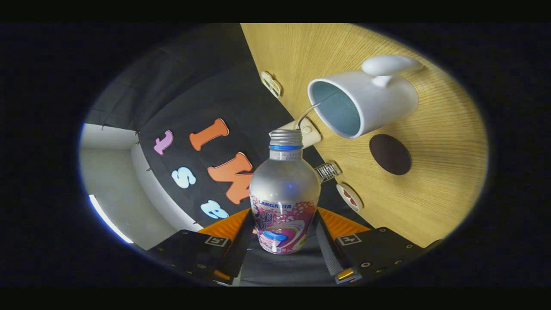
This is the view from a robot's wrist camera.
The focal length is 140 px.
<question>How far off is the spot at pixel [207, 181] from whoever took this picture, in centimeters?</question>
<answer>73.2 centimeters.</answer>
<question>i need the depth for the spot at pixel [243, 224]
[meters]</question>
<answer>0.106 meters.</answer>
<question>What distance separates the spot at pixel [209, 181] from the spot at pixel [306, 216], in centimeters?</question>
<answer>75.4 centimeters.</answer>
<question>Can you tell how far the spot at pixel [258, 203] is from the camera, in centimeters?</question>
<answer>10.7 centimeters.</answer>
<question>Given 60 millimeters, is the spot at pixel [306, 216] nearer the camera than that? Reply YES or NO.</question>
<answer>NO.</answer>
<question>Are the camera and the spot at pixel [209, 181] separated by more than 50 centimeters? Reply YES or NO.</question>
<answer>YES.</answer>
